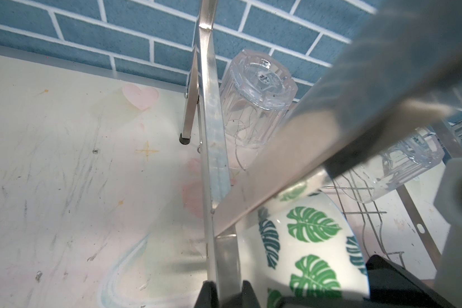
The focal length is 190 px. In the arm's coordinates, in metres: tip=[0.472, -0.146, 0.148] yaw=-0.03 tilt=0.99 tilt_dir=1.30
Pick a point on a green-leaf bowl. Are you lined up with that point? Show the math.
Green-leaf bowl: at (312, 244)
Going straight down, the gripper lands at: (181, 288)
Offset right in the picture ≈ 0.037 m
Offset up in the picture ≈ 0.017 m
Picture right, in the arm's axes = (cos(yaw), sin(yaw)) = (cos(-0.03), sin(-0.03)) = (1.000, -0.030)
Picture up, in the arm's axes = (-sin(yaw), cos(yaw)) = (0.030, 1.000)
Move = offset right * picture right + offset up * picture up = 0.037 * (1.000, -0.030) + 0.017 * (0.030, 1.000) = (0.038, 0.016) m
Target = tip + move = (0.472, -0.146) + (0.038, 0.016) = (0.510, -0.130) m
Distance to move = sqrt(0.038^2 + 0.016^2) = 0.041 m
Lined up (within 0.02 m)? 0.041 >= 0.02, so no
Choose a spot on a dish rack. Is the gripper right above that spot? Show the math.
Dish rack: at (211, 113)
Going straight down, the gripper lands at: (181, 288)
Offset right in the picture ≈ -0.016 m, after correcting for the viewing angle (in raw pixels, the point is right of the landing spot)
Offset up in the picture ≈ 0.079 m
Picture right, in the arm's axes = (cos(yaw), sin(yaw)) = (cos(-0.03), sin(-0.03)) = (1.000, -0.030)
Picture up, in the arm's axes = (-sin(yaw), cos(yaw)) = (0.030, 1.000)
Move = offset right * picture right + offset up * picture up = -0.016 * (1.000, -0.030) + 0.079 * (0.030, 1.000) = (-0.014, 0.079) m
Target = tip + move = (0.472, -0.146) + (-0.014, 0.079) = (0.458, -0.067) m
Distance to move = sqrt((-0.014)^2 + 0.079^2) = 0.080 m
Lined up (within 0.02 m)? 0.080 >= 0.02, so no
